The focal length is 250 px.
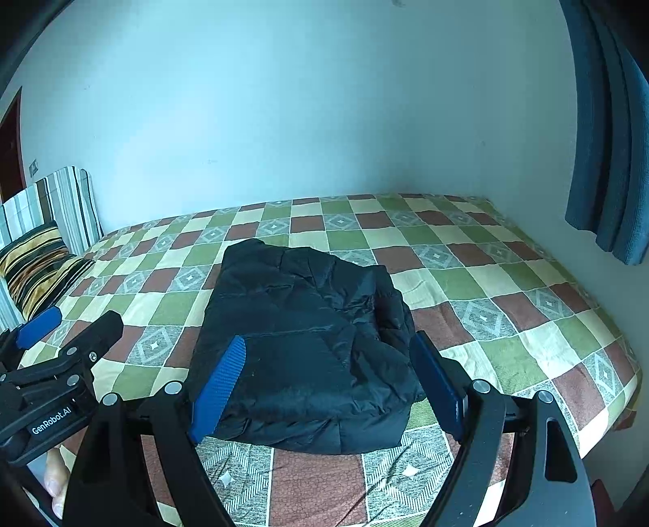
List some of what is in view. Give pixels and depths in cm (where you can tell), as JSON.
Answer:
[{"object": "jacket", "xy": [299, 343], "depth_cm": 25.3}, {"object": "checked bed", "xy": [506, 291], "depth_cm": 42.0}, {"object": "striped pillow", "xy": [35, 263]}]

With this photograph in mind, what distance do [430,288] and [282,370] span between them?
33.4 centimetres

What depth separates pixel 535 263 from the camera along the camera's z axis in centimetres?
49.1

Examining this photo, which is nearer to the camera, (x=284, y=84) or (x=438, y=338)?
(x=438, y=338)

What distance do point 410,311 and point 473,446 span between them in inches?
14.94

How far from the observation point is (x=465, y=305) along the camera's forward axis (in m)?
0.40

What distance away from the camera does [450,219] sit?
706 millimetres

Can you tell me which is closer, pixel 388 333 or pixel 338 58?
pixel 388 333

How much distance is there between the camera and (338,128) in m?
0.77

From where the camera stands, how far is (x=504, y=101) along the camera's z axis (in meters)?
0.59

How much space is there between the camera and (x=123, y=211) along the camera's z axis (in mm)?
842

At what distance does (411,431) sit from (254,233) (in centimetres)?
61.9

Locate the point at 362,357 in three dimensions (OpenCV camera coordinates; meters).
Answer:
(0.032, 0.087, 0.240)

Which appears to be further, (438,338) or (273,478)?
(438,338)

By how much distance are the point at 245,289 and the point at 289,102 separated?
27.99 inches

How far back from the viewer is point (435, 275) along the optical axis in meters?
0.48

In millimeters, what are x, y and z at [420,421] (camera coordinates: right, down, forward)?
(106, 177, 241)

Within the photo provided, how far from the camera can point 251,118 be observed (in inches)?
28.71
